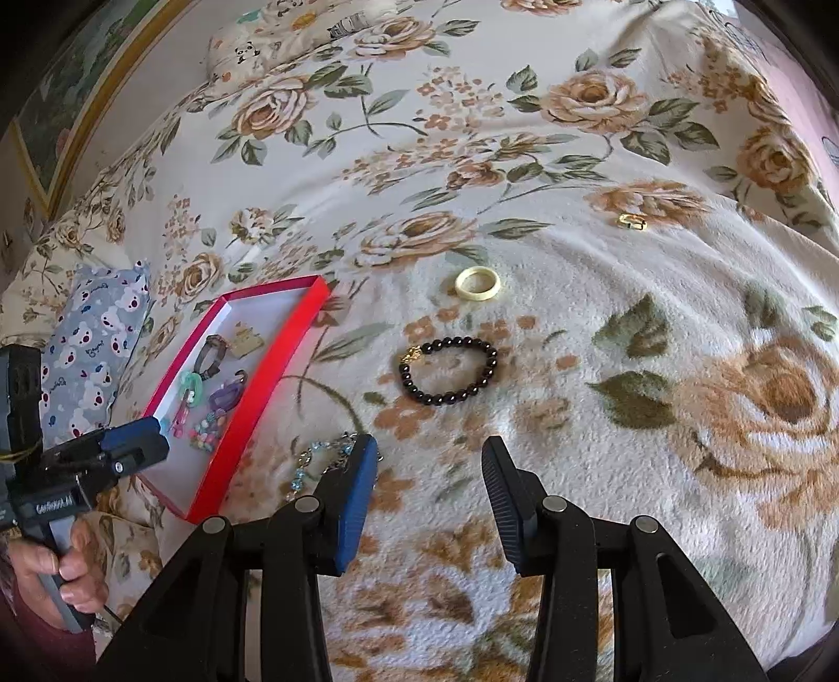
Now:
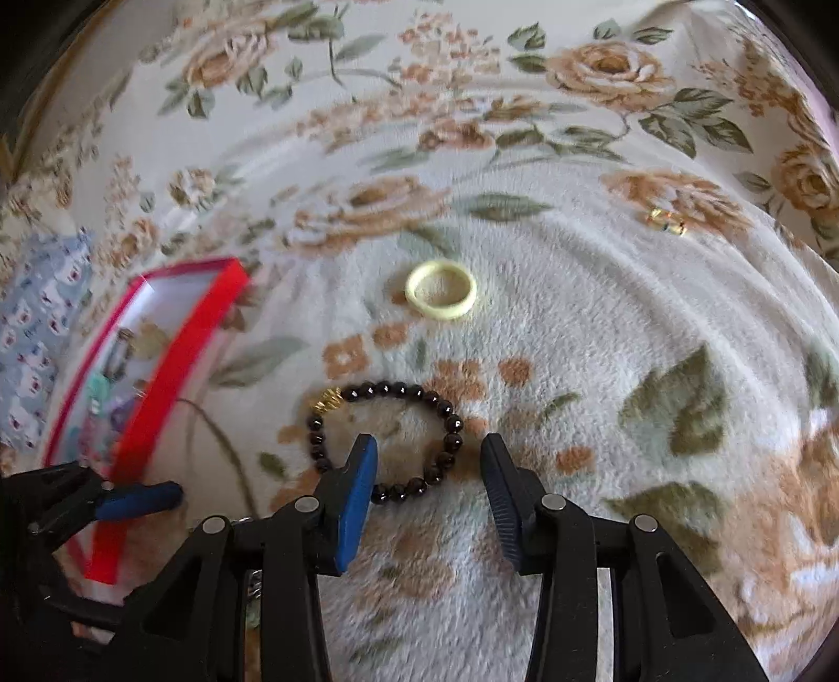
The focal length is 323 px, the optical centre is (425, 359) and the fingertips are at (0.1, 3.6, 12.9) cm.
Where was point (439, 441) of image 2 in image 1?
[484, 364]
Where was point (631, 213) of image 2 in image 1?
[605, 220]
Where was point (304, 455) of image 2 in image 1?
[398, 387]
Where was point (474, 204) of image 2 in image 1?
[494, 228]
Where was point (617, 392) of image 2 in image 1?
[590, 328]
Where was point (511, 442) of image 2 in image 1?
[527, 355]
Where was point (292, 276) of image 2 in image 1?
[370, 287]
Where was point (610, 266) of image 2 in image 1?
[584, 257]
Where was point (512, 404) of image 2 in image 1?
[526, 337]
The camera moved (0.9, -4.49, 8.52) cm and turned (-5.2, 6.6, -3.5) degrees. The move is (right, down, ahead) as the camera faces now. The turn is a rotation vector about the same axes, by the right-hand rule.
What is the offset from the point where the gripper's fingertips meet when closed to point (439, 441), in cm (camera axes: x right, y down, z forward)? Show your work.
In image 1: (484, 364)
Lens distortion: small
Without the rotation = (484, 364) rotated by (5.2, -6.6, 3.5) degrees = (447, 337)
Parallax in y = 337 - 441 = -104 px
Pixels from centre = 337 - 359 = -22 px
Depth = (focal length × move down - pixels from centre × move ahead) / parallax = (323 × (-4.49) - (-22) × 8.52) / (-104) = (-1450.27 - (-187.44)) / (-104) = -1262.83 / (-104) = 12.1 cm
Right of the camera = (x - centre x) × depth / focal length = (439 - 425) × 12.1 / 323 = 0.5 cm
Down from the camera = (y - centre y) × depth / focal length = (441 - 359) × 12.1 / 323 = 3.1 cm
Offset = (right, down, depth) - fingertips = (0.5, 3.1, 12.1) - (0.1, 3.6, 12.9) = (0.4, -0.5, -0.8) cm
Is that point where the fingertips would close? yes
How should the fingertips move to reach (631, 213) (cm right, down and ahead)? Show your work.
In image 1: (605, 220)
Lens distortion: large, but it has little effect on this depth
Without the rotation = (605, 220) rotated by (5.2, -6.6, 3.5) degrees = (574, 203)
Parallax in x = 574 - 631 = -57 px
Pixels from centre = 574 - 425 = 149 px
Depth = (focal length × move right - pixels from centre × move ahead) / parallax = (323 × 0.9 - 149 × 8.52) / (-57) = (290.7 - 1269.48) / (-57) = -978.78 / (-57) = 17.2 cm
Right of the camera ≈ 14.1 cm
Down from the camera ≈ -10.0 cm
Offset = (right, down, depth) - fingertips = (14.1, -10.0, 17.2) - (0.1, 3.6, 12.9) = (14.0, -13.6, 4.3) cm
Is that point where the fingertips would close? no
